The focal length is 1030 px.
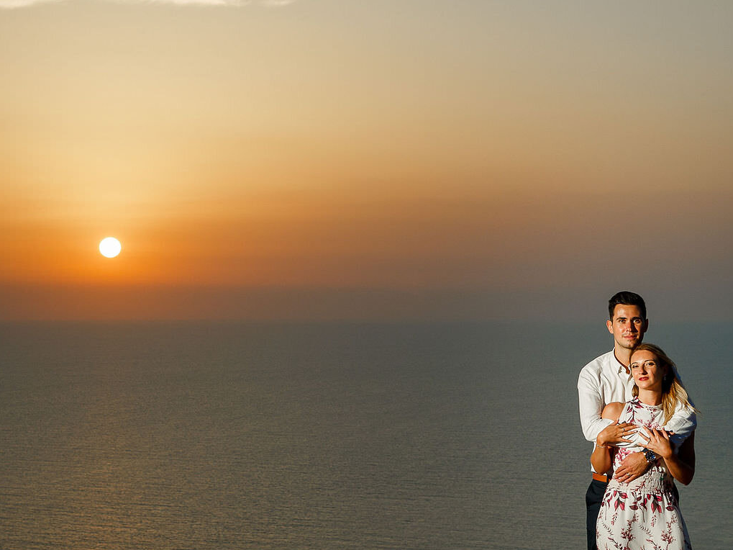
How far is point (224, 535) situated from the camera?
67.3 meters

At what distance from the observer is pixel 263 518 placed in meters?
72.1

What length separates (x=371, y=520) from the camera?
70712 mm

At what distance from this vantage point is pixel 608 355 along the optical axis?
20.1 feet

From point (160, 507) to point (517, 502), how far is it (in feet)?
84.2

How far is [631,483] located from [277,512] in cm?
7008

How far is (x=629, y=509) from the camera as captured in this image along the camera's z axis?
5.52 m

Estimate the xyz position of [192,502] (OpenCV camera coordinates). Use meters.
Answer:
(-12.74, 16.86, 77.04)

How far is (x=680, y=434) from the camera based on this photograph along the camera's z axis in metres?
5.39

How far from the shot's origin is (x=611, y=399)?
571cm

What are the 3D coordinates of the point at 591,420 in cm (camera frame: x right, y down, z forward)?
(126, 82, 564)

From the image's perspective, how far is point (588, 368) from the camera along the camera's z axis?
5622 millimetres

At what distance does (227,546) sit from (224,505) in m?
11.9

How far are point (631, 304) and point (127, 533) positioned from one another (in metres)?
66.8

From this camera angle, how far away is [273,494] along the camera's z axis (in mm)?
79646

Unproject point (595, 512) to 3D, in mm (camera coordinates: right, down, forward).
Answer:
(1366, 1419, 5948)
